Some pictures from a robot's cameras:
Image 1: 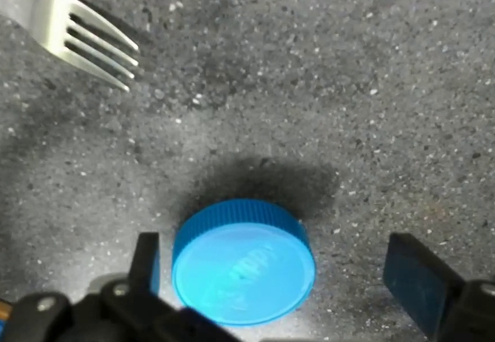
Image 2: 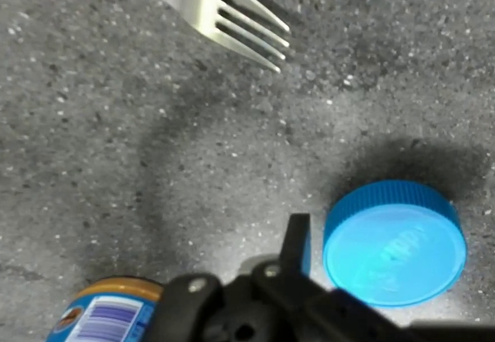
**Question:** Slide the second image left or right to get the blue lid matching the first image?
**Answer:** left

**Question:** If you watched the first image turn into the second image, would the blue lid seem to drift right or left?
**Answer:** right

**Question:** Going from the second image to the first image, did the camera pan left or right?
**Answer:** right

